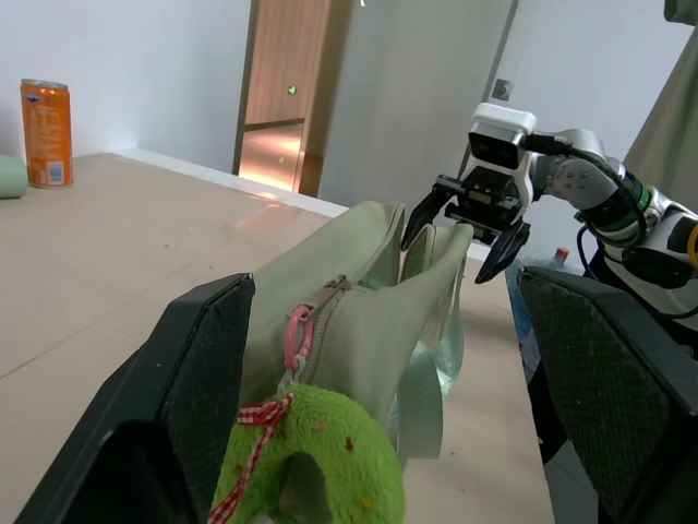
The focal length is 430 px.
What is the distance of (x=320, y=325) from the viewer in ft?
0.530

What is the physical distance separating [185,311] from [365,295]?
11.5 centimetres

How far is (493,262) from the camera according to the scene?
345mm

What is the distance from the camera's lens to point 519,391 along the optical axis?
40.3 cm

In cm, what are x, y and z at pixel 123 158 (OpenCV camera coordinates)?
(-42.9, -19.6, 80.5)

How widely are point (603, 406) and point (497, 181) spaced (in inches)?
12.32

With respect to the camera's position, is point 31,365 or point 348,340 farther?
point 31,365

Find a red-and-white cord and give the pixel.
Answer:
(262,414)

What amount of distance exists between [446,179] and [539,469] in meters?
0.244

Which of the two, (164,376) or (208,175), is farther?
(208,175)

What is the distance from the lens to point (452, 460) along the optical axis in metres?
0.310

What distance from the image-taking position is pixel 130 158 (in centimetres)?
81.3

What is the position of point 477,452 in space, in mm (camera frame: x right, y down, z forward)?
(96, 144, 322)

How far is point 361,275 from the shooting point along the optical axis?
259mm

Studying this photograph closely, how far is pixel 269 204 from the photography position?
0.765 m

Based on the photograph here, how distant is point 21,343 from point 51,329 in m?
0.024

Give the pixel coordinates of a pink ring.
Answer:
(296, 337)

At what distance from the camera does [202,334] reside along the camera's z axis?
0.231 feet

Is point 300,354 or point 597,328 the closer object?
point 597,328
